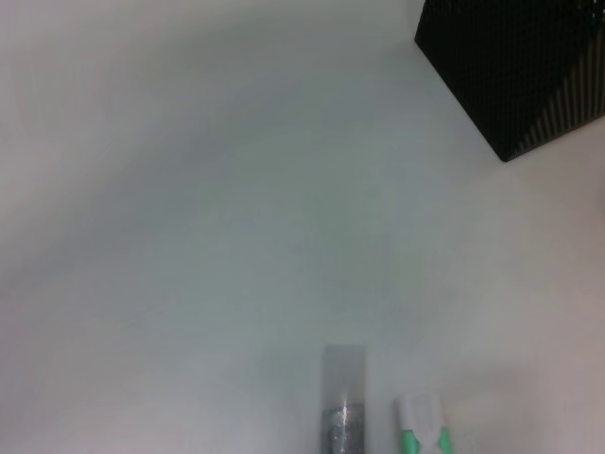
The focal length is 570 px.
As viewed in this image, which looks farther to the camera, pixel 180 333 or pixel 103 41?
pixel 103 41

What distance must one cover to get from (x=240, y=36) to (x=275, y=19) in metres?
0.019

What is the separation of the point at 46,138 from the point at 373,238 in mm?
142

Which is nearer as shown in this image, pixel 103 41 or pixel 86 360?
pixel 86 360

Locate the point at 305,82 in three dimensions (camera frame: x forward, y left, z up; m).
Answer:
(0.253, 0.001, 0.064)

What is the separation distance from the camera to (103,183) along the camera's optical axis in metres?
0.234

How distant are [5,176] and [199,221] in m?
0.082

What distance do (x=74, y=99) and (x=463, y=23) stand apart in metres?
0.164

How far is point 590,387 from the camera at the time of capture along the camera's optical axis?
0.676 ft

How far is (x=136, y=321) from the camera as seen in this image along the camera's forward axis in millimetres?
213

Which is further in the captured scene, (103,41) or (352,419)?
(103,41)

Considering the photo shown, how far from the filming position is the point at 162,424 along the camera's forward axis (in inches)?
7.88

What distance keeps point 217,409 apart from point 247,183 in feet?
0.291

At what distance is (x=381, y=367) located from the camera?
208mm

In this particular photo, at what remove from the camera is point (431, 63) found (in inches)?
10.12

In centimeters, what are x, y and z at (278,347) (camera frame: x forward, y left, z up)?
(21.0, 1.1, -4.4)

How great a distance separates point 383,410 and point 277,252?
0.070 metres

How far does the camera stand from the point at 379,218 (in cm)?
23.0

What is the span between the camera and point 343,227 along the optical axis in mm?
228

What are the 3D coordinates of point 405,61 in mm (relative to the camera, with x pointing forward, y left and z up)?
(258, -43, 74)

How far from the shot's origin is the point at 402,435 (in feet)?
0.650
